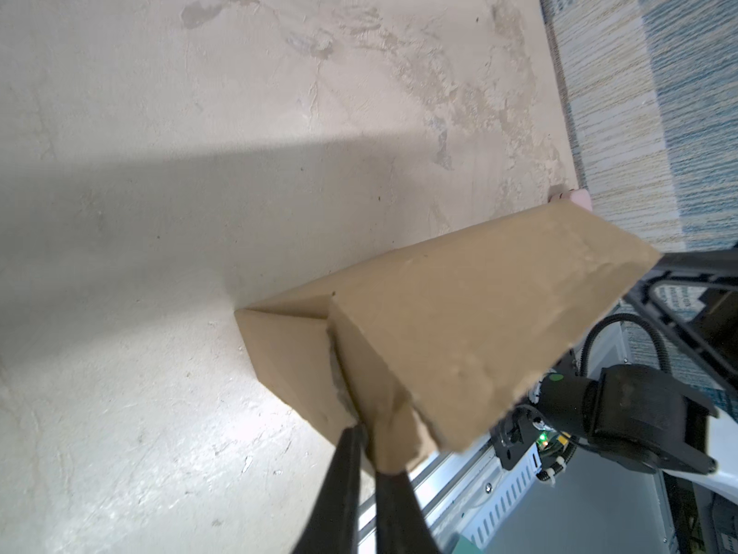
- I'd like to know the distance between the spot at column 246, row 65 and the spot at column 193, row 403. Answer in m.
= 0.223
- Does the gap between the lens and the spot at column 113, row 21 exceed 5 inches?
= yes
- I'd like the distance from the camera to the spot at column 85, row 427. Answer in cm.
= 16.9
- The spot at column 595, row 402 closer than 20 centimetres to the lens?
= no
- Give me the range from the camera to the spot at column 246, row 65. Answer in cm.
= 22.4
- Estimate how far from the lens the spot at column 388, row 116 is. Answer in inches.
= 11.5
